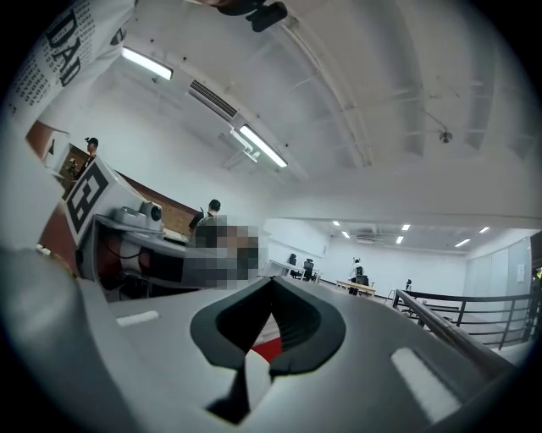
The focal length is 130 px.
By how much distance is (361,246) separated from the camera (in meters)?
5.252

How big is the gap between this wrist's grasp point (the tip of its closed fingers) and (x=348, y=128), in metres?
2.495

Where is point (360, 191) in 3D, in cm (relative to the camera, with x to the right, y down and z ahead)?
(174.1, -49.1, 221.3)

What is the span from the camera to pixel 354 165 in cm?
242.7

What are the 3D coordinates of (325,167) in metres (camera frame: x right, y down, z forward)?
(1.267, -1.161, 2.808)

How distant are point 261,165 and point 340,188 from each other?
6.605 feet

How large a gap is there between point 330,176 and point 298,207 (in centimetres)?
111.4

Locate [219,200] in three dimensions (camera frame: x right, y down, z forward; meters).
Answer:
(-1.324, -0.384, 3.023)

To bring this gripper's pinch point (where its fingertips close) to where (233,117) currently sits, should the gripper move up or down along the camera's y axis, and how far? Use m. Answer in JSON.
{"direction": "up", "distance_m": 1.492}

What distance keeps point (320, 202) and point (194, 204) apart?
9.506 ft

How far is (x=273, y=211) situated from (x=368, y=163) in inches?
110.30

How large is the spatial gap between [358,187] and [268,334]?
289.1cm

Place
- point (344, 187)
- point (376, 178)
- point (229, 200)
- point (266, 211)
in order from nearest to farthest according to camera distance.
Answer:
1. point (376, 178)
2. point (344, 187)
3. point (229, 200)
4. point (266, 211)

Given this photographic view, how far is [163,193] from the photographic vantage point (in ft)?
7.039

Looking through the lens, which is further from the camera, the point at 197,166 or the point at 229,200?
the point at 229,200

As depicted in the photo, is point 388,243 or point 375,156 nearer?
point 375,156

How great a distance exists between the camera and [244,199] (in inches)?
136.49

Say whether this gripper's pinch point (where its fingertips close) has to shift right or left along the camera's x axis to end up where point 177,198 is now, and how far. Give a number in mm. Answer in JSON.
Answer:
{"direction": "left", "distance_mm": 2059}

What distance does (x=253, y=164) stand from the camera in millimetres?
3207

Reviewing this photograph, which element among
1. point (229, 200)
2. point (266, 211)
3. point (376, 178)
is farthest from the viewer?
point (266, 211)

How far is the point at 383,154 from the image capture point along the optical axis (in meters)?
1.904

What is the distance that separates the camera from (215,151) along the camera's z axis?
2832 mm

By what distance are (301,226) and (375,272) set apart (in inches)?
157.36

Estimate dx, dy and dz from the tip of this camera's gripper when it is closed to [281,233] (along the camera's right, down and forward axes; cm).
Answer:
(31.9, 57.4, 434.2)

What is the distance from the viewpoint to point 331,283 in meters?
5.164

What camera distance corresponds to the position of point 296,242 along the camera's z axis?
4975 mm

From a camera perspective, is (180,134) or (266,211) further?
(266,211)
